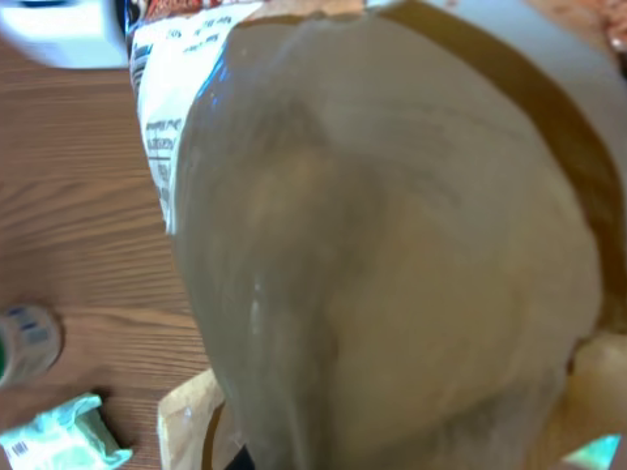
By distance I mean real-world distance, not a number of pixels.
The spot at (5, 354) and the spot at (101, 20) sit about 28 cm from each other.
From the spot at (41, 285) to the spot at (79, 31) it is 23 cm.
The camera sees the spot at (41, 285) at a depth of 41 cm.
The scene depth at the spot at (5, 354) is 35 cm.
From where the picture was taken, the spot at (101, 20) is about 34 cm away.
